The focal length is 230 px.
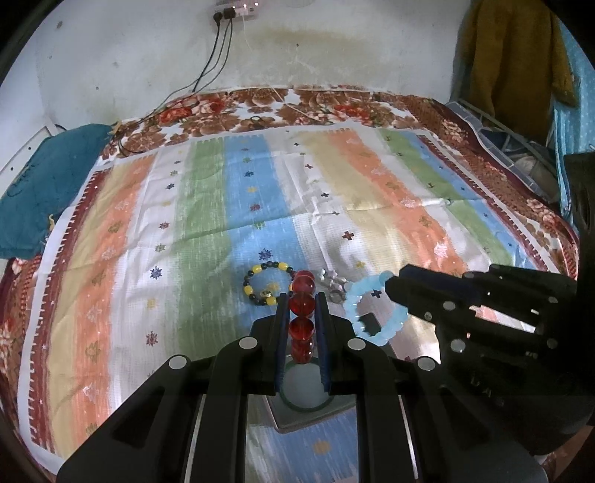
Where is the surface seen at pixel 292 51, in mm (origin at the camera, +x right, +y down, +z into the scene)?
(-36, -781, 677)

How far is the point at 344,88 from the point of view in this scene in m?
0.841

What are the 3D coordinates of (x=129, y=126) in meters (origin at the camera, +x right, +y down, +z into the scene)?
(-0.695, -0.482, 0.634)

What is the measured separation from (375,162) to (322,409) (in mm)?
588

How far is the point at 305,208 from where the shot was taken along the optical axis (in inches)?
16.93

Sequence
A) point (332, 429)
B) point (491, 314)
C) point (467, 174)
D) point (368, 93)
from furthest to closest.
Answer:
1. point (368, 93)
2. point (467, 174)
3. point (491, 314)
4. point (332, 429)

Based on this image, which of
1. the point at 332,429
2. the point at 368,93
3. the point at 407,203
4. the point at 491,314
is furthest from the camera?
the point at 368,93

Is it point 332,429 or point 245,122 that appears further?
point 245,122

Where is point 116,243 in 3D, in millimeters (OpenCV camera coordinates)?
(-370, -3, 348)

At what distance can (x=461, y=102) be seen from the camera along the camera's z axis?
865mm

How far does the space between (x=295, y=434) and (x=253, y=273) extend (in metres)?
0.238

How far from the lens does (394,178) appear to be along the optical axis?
540mm

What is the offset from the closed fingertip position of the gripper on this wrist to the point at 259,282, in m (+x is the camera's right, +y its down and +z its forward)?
(-0.062, 0.021, 0.204)

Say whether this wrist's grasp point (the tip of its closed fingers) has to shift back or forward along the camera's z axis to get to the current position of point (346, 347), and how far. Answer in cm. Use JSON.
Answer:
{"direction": "back", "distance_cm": 5.5}

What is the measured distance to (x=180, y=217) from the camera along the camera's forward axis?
15.96 inches

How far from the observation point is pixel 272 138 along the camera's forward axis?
24.43 inches

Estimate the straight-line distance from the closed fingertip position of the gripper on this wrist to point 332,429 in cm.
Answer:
19.6

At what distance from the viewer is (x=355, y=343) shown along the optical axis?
3.08 inches

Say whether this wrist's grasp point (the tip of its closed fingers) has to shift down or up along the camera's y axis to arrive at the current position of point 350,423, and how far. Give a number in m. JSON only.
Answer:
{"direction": "down", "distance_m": 0.176}

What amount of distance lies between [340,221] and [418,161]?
0.435 metres

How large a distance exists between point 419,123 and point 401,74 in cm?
30.6

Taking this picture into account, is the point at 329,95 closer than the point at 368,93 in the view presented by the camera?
Yes

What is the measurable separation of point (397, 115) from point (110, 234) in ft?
3.502

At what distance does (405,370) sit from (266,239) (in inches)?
13.14

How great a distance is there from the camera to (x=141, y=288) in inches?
11.71

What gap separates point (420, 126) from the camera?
0.803m

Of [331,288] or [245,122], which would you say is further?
[245,122]
